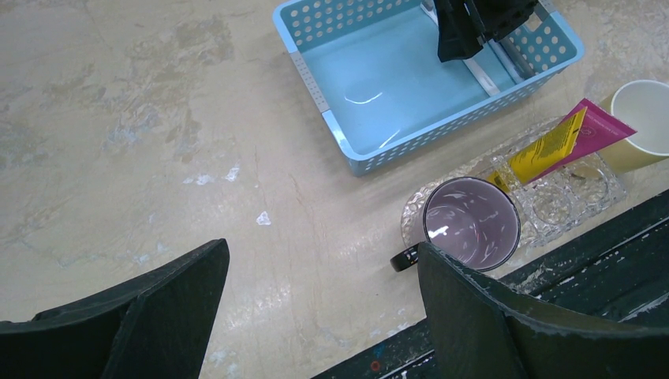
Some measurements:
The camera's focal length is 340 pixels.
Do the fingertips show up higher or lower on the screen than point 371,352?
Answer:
higher
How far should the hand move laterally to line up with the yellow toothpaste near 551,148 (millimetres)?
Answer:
right by 187
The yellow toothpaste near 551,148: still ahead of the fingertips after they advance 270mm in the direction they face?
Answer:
no
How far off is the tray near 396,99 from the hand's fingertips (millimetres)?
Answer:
340
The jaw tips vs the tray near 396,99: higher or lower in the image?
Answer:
lower
